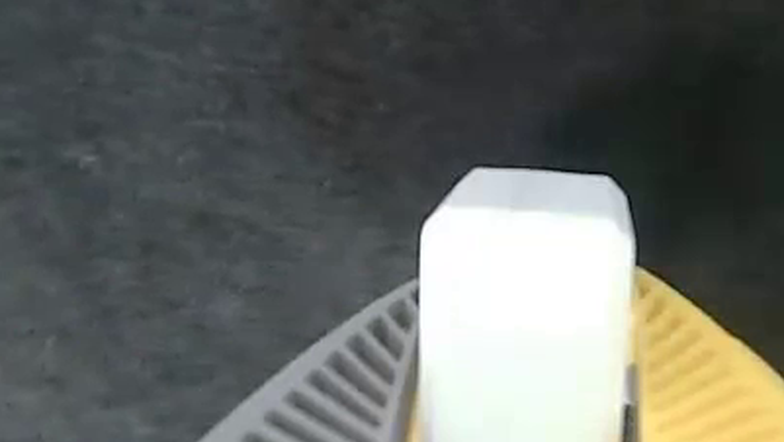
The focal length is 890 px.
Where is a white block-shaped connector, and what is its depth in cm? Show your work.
Position in the image: (526, 251)
Edge pixels: (419, 400), (620, 410)
Size in pixels = √((620 - 419)² + (410 - 400)²) = 201 px
Physical size ≈ 2.3 cm
Distance = focal length × physical size / size in pixels = 890 × 2.3 / 201 = 10.2 cm
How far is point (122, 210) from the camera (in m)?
0.134
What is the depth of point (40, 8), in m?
0.124
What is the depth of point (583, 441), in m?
0.103
